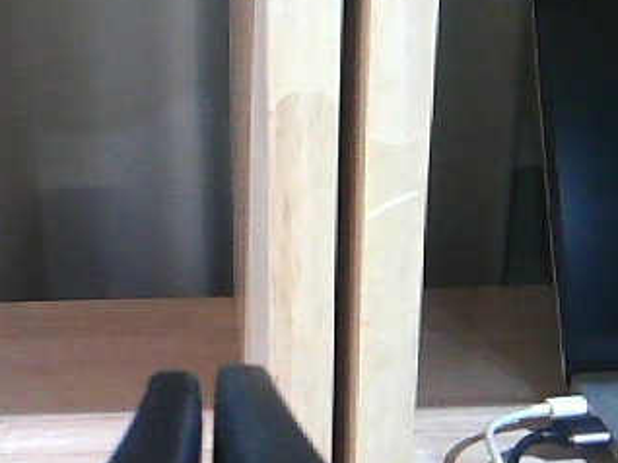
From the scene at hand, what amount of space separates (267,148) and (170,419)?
15.2 centimetres

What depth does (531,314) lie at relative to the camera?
1.904 ft

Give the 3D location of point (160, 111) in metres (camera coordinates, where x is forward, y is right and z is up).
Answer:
(0.604, -0.094, 0.076)

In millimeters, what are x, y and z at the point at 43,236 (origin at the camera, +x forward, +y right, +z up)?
(622, -174, -4)

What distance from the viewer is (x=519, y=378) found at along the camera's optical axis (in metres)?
0.51

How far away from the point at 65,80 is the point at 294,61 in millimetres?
388

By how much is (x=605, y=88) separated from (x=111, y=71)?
0.29 m

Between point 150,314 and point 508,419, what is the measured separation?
220mm

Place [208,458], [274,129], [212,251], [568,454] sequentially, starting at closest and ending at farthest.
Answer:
[274,129] < [208,458] < [568,454] < [212,251]

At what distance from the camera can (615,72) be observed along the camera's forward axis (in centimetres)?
50.0

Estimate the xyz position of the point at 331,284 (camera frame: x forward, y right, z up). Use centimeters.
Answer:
(26.1, 0.6, -1.4)

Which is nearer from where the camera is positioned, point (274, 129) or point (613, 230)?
point (274, 129)

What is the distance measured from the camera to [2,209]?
0.61m

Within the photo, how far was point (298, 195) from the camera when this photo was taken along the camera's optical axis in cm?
24.9

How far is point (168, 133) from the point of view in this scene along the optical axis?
0.61 m

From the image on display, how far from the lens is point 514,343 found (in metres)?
0.54

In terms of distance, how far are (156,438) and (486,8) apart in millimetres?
536

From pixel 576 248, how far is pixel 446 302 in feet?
0.40

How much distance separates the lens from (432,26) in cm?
24.3

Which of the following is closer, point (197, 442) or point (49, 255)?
point (197, 442)

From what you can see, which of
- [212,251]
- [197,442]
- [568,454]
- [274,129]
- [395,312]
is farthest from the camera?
[212,251]

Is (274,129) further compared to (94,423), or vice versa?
(94,423)

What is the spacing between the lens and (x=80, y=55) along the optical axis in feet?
1.93
